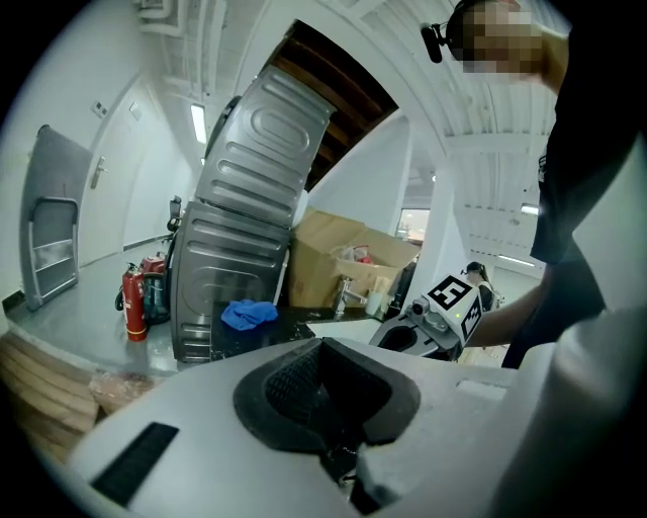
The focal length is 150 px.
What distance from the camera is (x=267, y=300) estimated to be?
0.802 metres

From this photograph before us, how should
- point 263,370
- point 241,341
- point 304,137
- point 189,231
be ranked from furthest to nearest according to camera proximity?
point 304,137
point 189,231
point 241,341
point 263,370

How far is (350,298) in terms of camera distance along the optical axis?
0.782 meters

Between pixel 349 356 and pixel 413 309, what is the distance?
196 mm

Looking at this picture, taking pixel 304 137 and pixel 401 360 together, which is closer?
pixel 401 360

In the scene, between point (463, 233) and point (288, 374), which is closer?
point (288, 374)

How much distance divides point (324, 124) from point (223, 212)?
74.7cm

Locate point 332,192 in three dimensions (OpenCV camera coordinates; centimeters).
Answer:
(13.3, -89.2, 195.3)

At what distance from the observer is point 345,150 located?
65.38 inches

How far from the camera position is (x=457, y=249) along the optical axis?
334.0cm

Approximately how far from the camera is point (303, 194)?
2.694ft

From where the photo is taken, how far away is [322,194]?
6.942 feet

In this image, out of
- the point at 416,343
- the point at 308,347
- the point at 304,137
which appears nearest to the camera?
the point at 308,347

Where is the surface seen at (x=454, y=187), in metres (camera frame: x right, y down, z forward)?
(1.769, -0.956, 1.555)

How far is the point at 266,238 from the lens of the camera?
719mm

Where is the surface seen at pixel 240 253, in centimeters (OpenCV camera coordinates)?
(-38.2, -2.6, 66.2)

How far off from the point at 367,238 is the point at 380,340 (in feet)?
3.634

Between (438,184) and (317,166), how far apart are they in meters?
1.672

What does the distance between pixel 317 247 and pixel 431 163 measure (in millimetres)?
2156

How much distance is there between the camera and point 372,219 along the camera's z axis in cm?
138.0

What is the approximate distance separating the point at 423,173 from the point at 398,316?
2.973 m

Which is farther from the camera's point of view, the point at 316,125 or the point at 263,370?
the point at 316,125

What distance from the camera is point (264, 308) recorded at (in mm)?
420
